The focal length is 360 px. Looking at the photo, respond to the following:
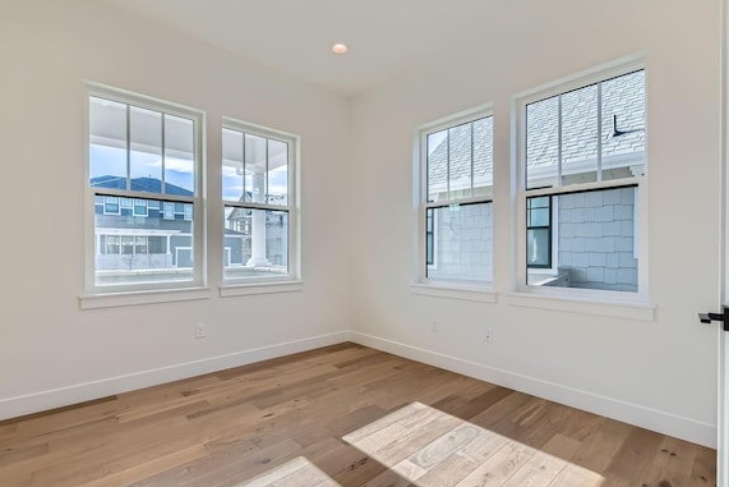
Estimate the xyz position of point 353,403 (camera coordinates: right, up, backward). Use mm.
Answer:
(-89, -1197, -2686)

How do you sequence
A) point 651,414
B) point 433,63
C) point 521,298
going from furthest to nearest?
point 433,63
point 521,298
point 651,414

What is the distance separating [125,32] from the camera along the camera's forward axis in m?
2.87

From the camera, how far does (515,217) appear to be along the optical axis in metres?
3.03

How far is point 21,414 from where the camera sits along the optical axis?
239cm

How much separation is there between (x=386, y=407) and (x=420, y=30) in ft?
10.1

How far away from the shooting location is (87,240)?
2.70 meters

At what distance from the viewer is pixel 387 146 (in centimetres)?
404

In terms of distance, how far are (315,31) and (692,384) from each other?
368 centimetres

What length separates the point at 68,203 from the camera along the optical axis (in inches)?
103

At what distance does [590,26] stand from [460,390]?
2843mm

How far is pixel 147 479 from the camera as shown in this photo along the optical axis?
176cm

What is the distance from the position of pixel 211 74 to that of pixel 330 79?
1255mm

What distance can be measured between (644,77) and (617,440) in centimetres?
231

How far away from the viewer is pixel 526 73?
2937 mm

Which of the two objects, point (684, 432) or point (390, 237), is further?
point (390, 237)

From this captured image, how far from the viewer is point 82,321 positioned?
8.71 feet

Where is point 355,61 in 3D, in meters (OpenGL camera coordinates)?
(-0.09, 1.81, -3.64)

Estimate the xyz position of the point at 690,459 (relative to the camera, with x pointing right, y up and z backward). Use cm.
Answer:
(176, -117, -199)

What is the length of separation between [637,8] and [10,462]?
4590 mm

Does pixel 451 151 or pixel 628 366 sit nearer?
pixel 628 366

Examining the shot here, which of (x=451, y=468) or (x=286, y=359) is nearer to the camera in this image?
(x=451, y=468)

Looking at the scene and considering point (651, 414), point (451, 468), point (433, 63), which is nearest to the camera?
point (451, 468)
